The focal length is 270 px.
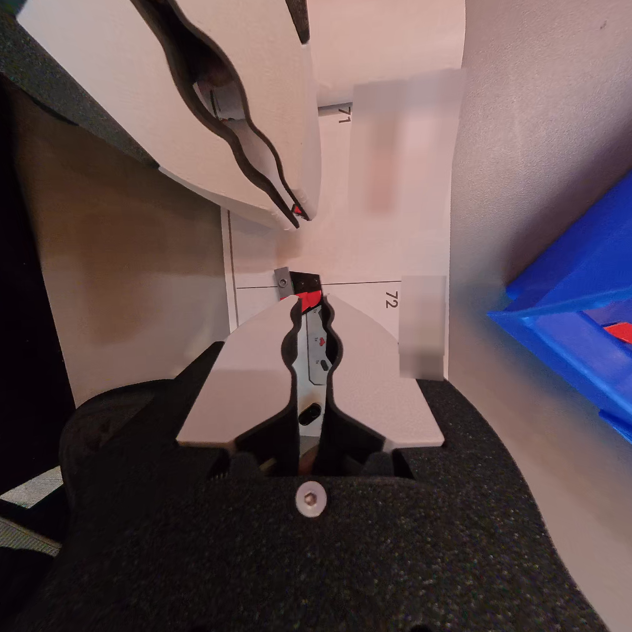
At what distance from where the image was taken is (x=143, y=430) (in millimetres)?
65

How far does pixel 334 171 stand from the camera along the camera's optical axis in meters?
0.144

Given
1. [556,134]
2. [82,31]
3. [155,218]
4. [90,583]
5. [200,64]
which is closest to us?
[90,583]

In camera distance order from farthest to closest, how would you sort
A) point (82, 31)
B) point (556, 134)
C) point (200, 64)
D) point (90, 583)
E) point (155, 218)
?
point (155, 218), point (556, 134), point (200, 64), point (82, 31), point (90, 583)

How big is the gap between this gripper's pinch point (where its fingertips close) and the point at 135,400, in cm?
13.0

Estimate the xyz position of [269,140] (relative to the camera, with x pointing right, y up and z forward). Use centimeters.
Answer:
(-1.6, 6.1, 9.3)

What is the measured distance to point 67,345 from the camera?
189mm

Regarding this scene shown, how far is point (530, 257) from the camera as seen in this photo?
0.439 feet

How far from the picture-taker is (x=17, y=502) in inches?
11.81

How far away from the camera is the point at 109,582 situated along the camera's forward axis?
0.132ft

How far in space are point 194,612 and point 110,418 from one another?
17.5 cm

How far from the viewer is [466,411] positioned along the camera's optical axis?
0.070 m

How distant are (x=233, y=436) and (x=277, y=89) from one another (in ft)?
0.339

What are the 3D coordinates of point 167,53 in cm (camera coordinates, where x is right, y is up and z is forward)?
(-4.2, 7.4, 7.5)

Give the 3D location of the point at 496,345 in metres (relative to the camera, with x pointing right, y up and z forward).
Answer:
(0.096, -0.016, 0.142)

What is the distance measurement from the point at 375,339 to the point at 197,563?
2.90 inches

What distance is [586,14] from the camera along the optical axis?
0.389ft

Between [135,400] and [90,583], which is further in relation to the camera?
[135,400]

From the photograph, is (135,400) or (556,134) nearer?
(556,134)

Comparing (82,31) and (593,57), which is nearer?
(82,31)

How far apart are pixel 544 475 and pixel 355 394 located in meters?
0.148

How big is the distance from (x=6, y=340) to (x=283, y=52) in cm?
23.6

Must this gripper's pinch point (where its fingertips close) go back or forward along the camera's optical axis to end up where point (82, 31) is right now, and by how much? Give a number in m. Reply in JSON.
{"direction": "back", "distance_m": 0.074}

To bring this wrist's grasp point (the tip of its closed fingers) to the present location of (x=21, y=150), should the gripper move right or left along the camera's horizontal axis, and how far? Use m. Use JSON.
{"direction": "left", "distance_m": 0.195}

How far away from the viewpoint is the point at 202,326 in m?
0.169

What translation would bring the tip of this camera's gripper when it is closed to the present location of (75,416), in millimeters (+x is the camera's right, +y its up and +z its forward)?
(-158, -77, 32)
